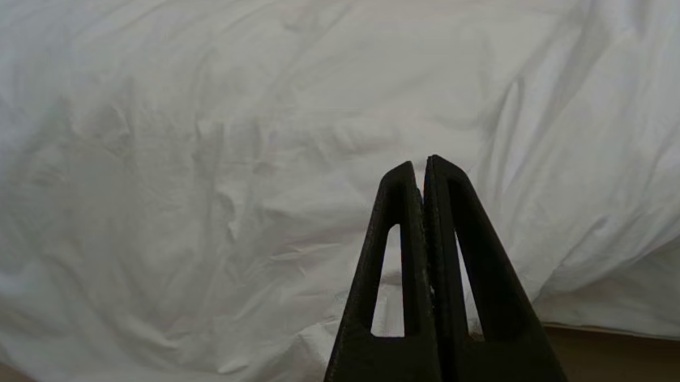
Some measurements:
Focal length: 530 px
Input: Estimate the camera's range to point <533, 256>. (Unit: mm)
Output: Around 422 mm
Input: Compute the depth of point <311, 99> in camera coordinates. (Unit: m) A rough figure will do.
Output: Around 0.52 m
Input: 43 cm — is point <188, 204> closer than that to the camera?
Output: No
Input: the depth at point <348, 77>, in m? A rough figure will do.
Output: Around 0.52 m
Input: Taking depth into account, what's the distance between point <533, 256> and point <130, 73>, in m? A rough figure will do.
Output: Around 0.44 m
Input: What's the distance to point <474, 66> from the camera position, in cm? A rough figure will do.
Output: Around 51 cm
